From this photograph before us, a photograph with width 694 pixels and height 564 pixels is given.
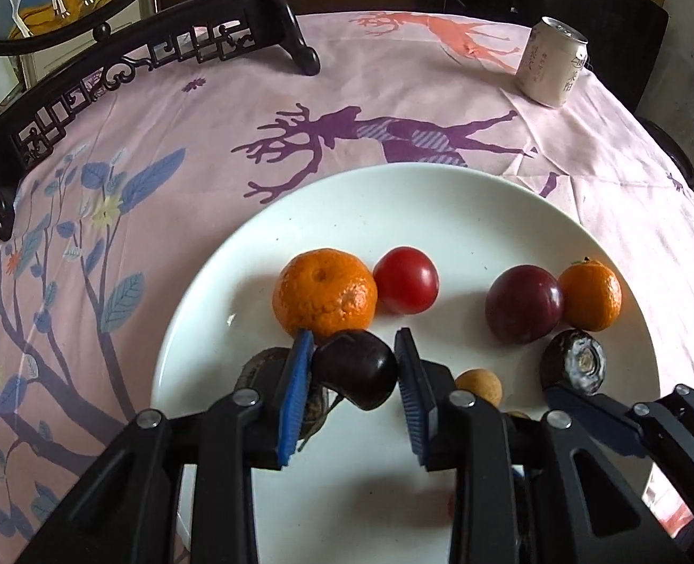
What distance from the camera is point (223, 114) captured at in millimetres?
242

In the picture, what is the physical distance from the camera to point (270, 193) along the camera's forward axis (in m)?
0.20

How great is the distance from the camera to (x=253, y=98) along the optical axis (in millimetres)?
251

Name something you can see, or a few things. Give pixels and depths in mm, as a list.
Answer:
- pink tablecloth (150, 139): 231 mm
- drink can (553, 70): 223 mm
- carved dark wooden stand (267, 15): 251 mm

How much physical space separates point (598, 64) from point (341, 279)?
134.5 cm

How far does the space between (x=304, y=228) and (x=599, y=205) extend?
22.7 cm

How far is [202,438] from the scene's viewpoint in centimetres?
6.4

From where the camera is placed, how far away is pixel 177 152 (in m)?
0.22

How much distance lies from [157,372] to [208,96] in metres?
0.26

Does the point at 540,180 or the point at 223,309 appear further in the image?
the point at 540,180

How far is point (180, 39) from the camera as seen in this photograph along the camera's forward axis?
23.7cm

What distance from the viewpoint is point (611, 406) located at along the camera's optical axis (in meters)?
0.10

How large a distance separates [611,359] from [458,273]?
11.0cm

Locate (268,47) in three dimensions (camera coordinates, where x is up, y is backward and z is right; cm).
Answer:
(26.9, -29.9, -9.4)

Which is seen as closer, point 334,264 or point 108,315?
point 334,264

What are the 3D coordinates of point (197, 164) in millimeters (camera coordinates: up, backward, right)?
(85, -212, -112)

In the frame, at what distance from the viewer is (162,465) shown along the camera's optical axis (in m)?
0.06

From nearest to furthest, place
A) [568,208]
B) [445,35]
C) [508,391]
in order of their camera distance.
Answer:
[508,391]
[568,208]
[445,35]
